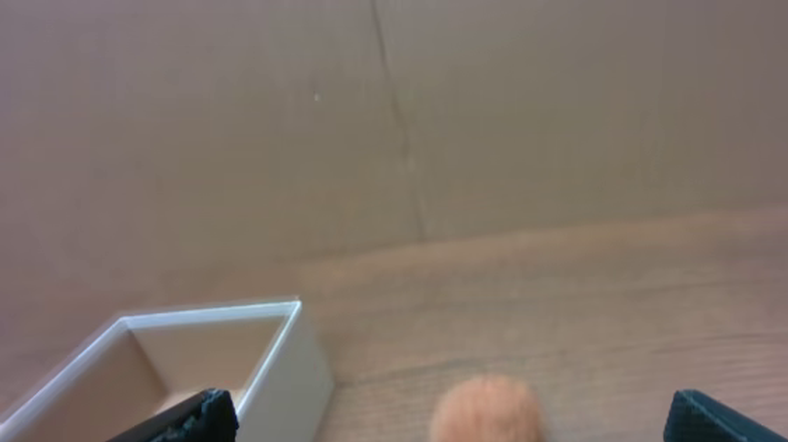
sensor-to-tan plush toy distance (meters) = 0.275
end effector lateral offset to the tan plush toy (meters; positive means right) = 0.025
